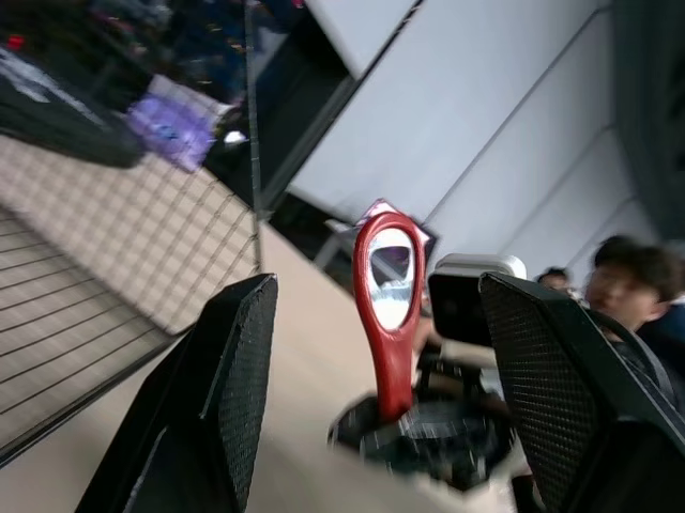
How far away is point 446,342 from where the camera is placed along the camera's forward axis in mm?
231

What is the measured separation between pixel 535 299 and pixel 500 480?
14.8 centimetres

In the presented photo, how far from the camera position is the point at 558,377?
0.222 ft

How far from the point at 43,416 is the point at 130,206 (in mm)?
309

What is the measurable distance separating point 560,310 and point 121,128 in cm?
63.4

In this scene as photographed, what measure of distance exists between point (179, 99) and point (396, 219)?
643mm

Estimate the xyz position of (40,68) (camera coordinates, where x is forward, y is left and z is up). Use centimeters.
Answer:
(54.6, 39.7, 24.6)

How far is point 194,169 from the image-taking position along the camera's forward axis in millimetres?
712

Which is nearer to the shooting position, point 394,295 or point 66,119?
point 394,295

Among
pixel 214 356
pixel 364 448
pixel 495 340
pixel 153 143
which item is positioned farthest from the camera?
pixel 153 143

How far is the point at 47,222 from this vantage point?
1.065ft

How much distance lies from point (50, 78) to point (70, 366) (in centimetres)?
49.3

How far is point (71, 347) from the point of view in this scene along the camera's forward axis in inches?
9.13

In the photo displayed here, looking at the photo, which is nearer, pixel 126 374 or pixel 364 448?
pixel 364 448

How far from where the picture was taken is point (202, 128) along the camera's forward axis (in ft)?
2.328

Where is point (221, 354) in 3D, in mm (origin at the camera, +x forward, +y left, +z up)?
(64, 19, -15)

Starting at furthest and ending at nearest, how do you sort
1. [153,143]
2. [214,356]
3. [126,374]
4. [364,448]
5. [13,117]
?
[153,143], [13,117], [126,374], [364,448], [214,356]

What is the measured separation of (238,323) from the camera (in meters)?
0.071

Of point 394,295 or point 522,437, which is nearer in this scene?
point 522,437

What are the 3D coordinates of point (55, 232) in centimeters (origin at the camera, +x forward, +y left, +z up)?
(32.0, 22.1, 1.8)

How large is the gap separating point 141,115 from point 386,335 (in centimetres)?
65.7

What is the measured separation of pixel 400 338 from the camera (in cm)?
15.9

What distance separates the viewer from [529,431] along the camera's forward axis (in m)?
0.078
